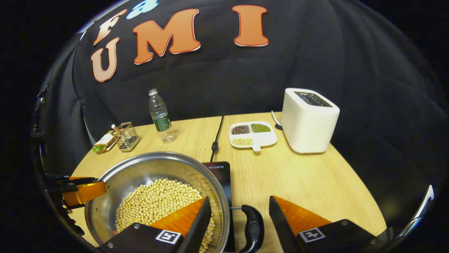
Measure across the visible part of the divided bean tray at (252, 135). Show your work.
True span ≈ 15.4 cm
Edges: (229, 138), (276, 135)
Span in pixels = √((276 − 229)² + (138 − 135)²) = 47 px
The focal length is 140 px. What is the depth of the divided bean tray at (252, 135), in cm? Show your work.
Distance = focal length × true span / span in pixels = 140 × 15.4 / 47 = 45.9 cm
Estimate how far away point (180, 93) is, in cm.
63.9
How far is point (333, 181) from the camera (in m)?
0.276
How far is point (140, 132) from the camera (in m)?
0.601
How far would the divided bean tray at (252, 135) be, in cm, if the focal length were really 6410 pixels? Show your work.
Distance = focal length × true span / span in pixels = 6410 × 15.4 / 47 = 2100.3 cm
